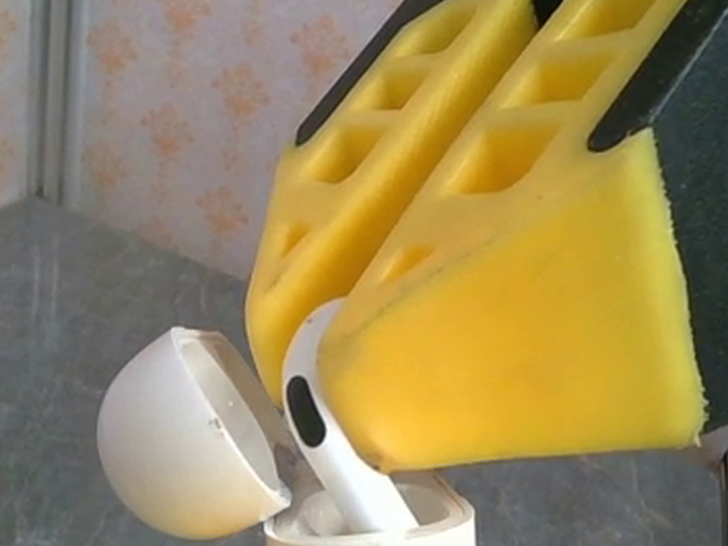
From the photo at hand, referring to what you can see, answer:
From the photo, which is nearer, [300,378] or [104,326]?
[300,378]

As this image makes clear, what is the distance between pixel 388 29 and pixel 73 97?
0.77 meters

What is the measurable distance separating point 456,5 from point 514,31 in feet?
0.04

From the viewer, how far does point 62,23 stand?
0.78 meters

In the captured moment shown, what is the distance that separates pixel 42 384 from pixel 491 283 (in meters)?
0.56

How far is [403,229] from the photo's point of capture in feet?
0.28

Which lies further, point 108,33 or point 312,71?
point 108,33

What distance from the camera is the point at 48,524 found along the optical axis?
0.47m

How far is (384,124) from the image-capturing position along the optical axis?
10.6 cm

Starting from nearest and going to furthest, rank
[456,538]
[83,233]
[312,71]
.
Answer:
[456,538]
[312,71]
[83,233]

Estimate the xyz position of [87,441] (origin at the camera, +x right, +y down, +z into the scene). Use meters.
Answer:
(-0.185, 0.113, 0.538)

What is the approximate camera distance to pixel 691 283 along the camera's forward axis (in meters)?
0.08

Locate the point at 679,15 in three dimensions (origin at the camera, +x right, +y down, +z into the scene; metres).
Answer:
(0.032, -0.026, 0.082)

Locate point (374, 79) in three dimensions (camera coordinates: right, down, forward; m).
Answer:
(0.001, -0.027, 0.115)

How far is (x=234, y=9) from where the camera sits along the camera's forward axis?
2.423 feet

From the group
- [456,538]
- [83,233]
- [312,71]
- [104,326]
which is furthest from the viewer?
[83,233]

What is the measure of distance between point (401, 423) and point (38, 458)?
49.3cm

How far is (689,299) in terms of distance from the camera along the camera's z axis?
7.9 cm

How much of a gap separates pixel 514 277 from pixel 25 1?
31.85 inches

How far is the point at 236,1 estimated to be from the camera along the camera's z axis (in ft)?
2.41

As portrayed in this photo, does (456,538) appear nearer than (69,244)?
Yes

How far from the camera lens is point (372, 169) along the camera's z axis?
99 millimetres
